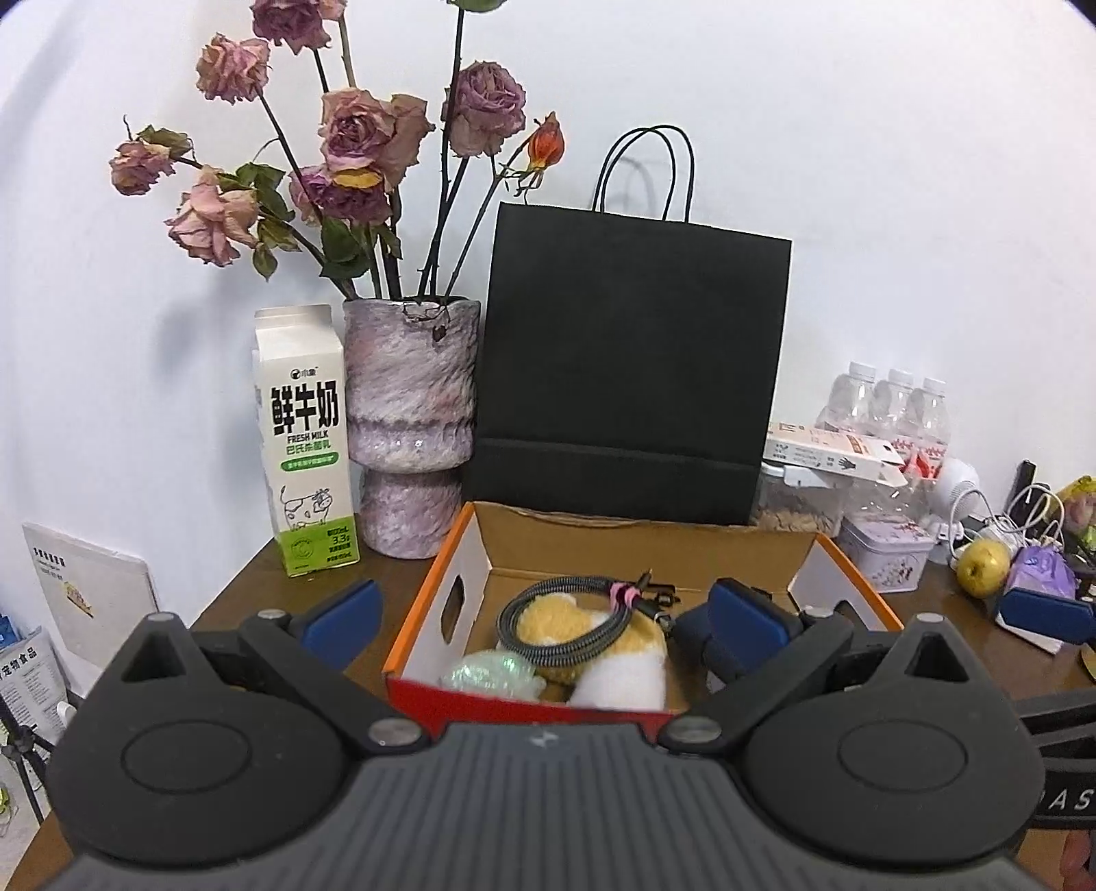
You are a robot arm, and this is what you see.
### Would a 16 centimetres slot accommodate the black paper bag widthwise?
no

